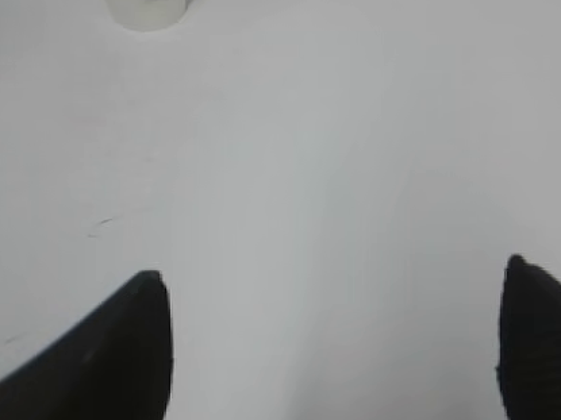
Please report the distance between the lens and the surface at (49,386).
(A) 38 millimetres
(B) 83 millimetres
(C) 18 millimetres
(B) 83 millimetres
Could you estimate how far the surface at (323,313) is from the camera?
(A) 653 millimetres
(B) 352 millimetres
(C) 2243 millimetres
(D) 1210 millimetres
(B) 352 millimetres
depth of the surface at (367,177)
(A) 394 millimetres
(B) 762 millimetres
(A) 394 millimetres
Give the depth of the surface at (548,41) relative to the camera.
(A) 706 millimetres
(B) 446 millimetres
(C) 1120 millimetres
(B) 446 millimetres
